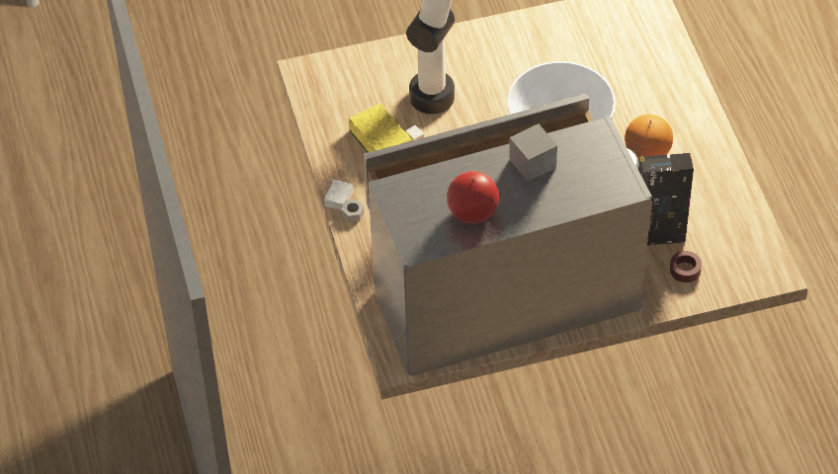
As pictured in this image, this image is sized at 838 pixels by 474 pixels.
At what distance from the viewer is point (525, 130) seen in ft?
11.48

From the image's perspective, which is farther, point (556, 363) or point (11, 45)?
point (11, 45)

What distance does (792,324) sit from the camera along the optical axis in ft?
15.48

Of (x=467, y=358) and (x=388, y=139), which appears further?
(x=388, y=139)

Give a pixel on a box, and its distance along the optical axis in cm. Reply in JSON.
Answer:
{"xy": [668, 196], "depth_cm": 368.5}

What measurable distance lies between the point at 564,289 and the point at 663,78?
57.5cm

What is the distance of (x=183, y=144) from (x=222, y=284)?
39.2 cm

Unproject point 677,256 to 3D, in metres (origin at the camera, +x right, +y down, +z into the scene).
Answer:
(0.411, 0.031, 3.742)

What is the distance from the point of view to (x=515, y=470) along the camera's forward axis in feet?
14.82

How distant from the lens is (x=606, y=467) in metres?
4.52

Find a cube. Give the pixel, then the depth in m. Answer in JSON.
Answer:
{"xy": [533, 152], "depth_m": 3.474}

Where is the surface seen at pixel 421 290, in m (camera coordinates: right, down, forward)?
(0.004, 0.079, 3.468)

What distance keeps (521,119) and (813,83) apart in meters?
1.67

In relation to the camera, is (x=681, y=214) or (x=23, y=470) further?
(x=23, y=470)

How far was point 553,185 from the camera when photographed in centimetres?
350.1

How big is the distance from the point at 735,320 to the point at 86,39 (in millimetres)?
1589

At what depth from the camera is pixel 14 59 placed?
520.2cm

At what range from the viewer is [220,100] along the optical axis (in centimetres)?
511.6

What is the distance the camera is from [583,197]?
3.48 metres
